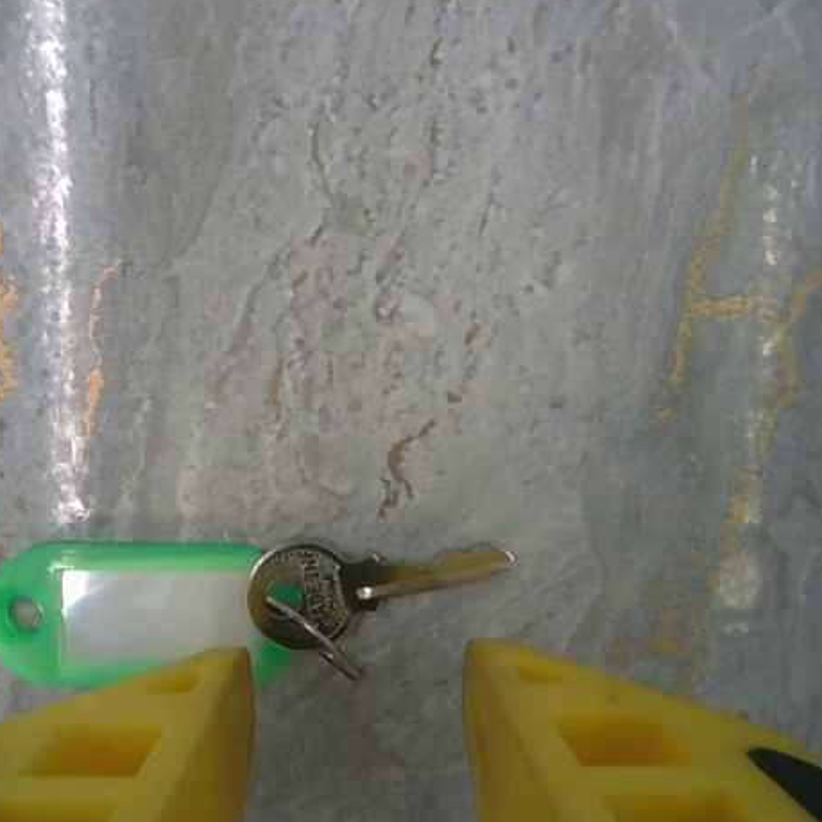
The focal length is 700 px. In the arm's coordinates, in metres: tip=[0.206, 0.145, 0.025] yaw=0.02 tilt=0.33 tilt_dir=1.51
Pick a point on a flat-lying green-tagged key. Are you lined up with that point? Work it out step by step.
Flat-lying green-tagged key: pixel (303, 593)
Spot straight below the gripper: (355, 635)
Gap right in the image ≈ -0.007 m
Gap up in the image ≈ 0.007 m
Image right, in the arm's axes = (cos(yaw), sin(yaw)) = (cos(0.02), sin(0.02)) = (1.000, 0.020)
Image up, in the arm's axes = (-sin(yaw), cos(yaw)) = (-0.020, 1.000)
Move = gap right × image right + gap up × image up = -0.007 × (1.000, 0.020) + 0.007 × (-0.020, 1.000) = (-0.007, 0.007) m
New position = tip + move = (0.206, 0.145) + (-0.007, 0.007) = (0.199, 0.152) m
Distance to move = √((-0.007)² + 0.007²) = 0.010 m
Lined up (within 0.02 m)? 0.010 < 0.02, so yes
